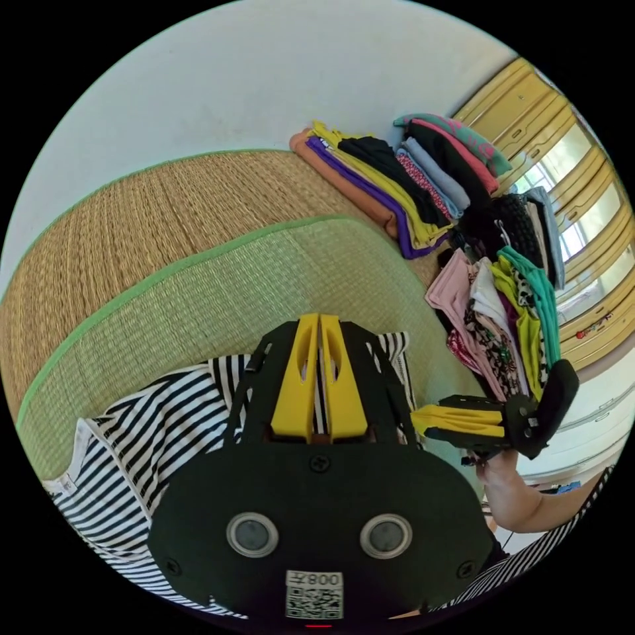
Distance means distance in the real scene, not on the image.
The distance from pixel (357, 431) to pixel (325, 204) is 381 millimeters.
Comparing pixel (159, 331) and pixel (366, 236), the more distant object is pixel (366, 236).
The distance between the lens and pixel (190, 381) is 129 millimeters.
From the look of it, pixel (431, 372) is 278 millimeters from the camera.
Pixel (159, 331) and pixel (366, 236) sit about 361 millimeters from each other.
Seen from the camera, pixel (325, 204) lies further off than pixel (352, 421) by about 261 millimeters.
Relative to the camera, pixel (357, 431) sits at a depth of 61 millimeters.
